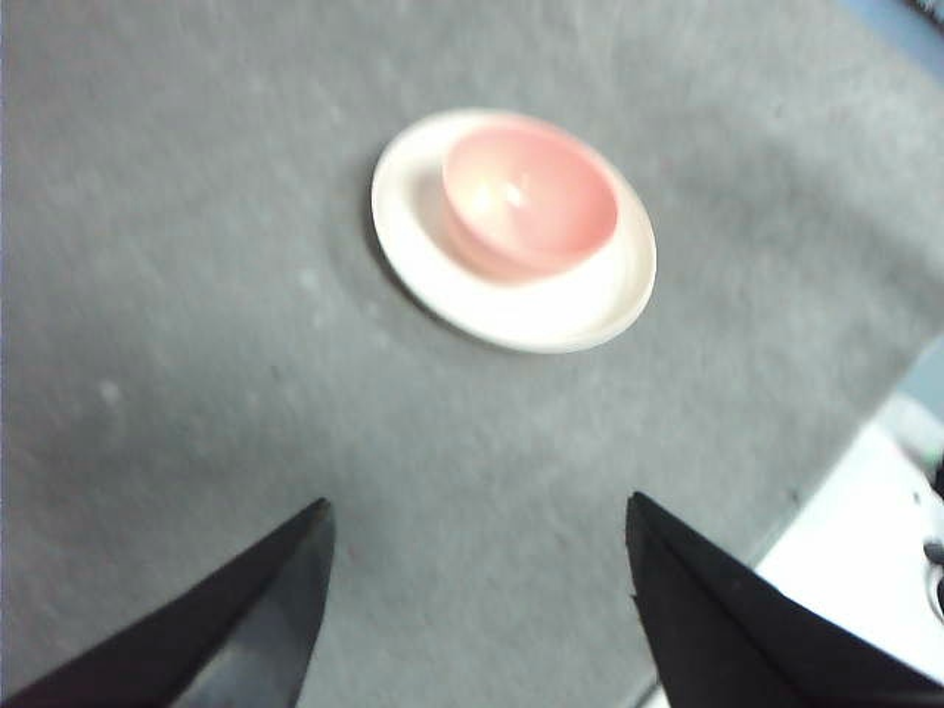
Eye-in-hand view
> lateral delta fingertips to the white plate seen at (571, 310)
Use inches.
2.3 in right or so.
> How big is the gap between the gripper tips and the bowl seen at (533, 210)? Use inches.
Approximately 15.2 in.
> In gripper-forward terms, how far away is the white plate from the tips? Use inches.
Roughly 12.9 in ahead of the tips.
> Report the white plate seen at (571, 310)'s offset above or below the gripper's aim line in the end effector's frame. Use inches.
Shift 2.3 in down.
